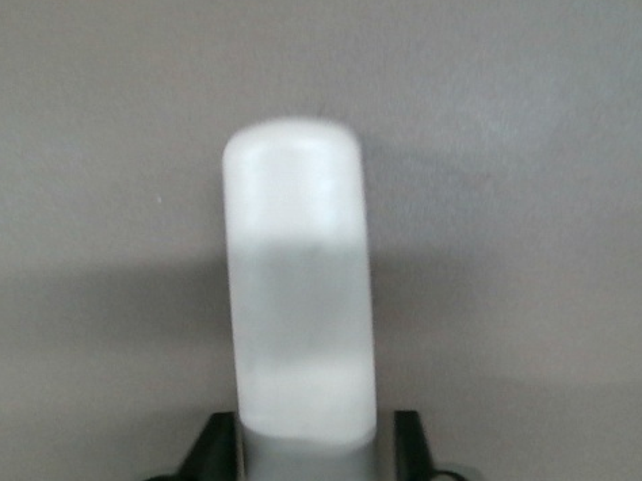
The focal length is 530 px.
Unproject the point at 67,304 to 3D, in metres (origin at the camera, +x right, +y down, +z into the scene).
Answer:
(-0.094, 0.024, 0.199)

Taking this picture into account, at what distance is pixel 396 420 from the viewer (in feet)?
0.490

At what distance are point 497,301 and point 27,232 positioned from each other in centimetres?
17.4

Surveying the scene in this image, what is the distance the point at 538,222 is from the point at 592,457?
8.7cm

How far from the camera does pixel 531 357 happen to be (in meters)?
0.183

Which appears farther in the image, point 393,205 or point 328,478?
point 393,205

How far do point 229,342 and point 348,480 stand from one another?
7.4 cm

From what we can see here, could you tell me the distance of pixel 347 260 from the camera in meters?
0.136

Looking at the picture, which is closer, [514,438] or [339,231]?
[339,231]

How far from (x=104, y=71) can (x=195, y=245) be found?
0.071 meters

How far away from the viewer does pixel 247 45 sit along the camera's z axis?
0.617ft

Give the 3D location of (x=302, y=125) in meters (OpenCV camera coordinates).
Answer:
(-0.005, -0.029, 0.134)

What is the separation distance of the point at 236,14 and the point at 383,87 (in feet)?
0.192

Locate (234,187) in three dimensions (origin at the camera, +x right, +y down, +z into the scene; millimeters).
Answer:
(-22, -14, 139)

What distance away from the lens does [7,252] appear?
201 mm

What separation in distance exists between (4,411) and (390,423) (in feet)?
0.481

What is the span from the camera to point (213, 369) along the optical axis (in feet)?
0.639

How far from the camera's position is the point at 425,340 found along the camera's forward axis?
18.6cm

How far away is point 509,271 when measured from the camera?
18.2 cm

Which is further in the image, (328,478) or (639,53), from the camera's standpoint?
(639,53)

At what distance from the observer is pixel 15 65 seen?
197 millimetres
